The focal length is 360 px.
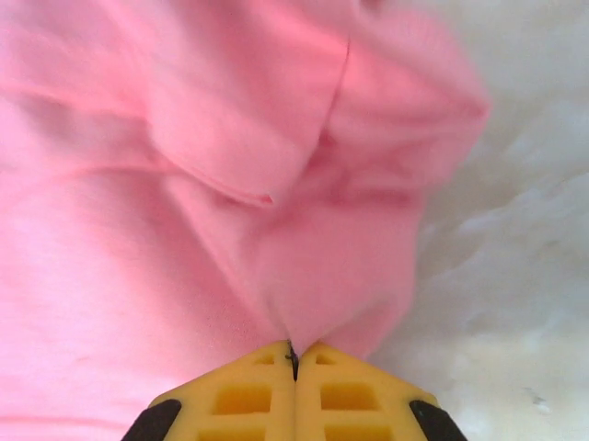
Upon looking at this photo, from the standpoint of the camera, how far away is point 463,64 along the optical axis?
0.462ft

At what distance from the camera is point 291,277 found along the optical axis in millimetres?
126

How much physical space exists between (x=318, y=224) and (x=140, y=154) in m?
0.075

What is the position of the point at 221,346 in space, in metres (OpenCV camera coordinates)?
(-0.027, 0.044, 0.131)

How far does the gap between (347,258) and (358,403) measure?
0.062 metres

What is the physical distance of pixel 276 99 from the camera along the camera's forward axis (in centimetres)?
13.8

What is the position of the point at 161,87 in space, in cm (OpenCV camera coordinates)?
(-5.1, -5.3, 13.9)

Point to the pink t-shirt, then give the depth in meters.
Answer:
[184,184], 0.138 meters

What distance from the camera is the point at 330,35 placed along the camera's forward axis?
5.47 inches

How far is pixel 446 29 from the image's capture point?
14.3 centimetres

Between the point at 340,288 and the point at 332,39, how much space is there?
0.095m

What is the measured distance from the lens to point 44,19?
14.8 cm

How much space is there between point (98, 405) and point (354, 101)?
0.151 m

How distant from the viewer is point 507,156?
13.8 cm

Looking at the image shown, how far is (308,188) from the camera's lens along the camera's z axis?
135 mm
